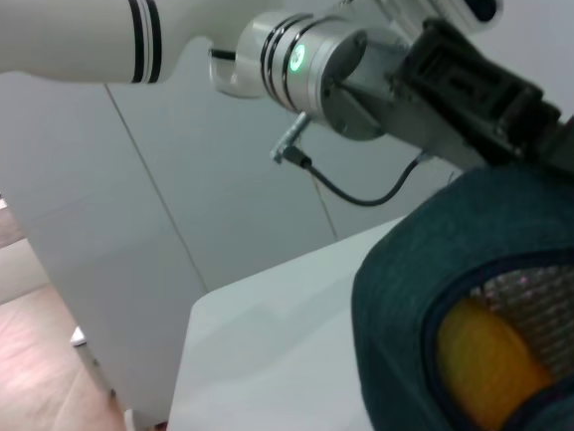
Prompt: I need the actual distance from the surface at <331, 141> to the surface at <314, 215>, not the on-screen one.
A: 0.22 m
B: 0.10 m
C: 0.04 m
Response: A

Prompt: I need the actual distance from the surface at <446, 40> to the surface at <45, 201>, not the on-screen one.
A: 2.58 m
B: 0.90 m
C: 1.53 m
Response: C

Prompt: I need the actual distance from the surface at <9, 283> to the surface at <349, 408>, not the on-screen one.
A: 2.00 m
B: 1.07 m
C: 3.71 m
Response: C

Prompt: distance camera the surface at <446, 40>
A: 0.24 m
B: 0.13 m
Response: A

